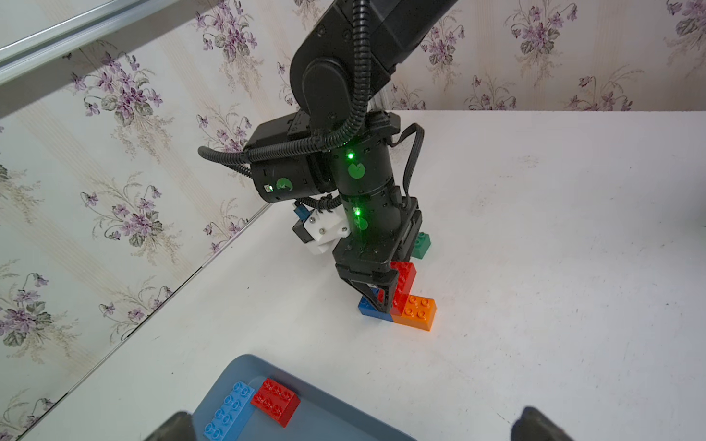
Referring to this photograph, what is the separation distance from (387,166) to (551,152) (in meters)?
0.399

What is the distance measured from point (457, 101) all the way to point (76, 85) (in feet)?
2.512

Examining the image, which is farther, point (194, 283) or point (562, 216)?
point (194, 283)

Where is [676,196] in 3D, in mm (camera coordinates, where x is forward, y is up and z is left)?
(408, 28, -412)

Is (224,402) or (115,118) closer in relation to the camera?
(224,402)

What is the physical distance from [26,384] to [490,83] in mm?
1027

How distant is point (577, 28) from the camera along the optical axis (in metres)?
0.603

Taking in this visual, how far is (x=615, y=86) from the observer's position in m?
0.614

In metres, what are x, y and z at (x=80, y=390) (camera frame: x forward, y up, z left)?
(0.511, -0.258, 0.439)

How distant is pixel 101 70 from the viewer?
53.4cm

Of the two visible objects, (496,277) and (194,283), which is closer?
(496,277)

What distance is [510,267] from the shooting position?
41.3cm

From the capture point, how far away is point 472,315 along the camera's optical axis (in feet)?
1.252

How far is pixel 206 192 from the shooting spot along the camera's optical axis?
68.2cm

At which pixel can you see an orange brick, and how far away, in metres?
(416,309), 0.389 metres

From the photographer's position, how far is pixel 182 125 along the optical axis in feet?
2.076

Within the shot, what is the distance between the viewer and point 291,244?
60.2cm

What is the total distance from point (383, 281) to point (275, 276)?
0.930 feet
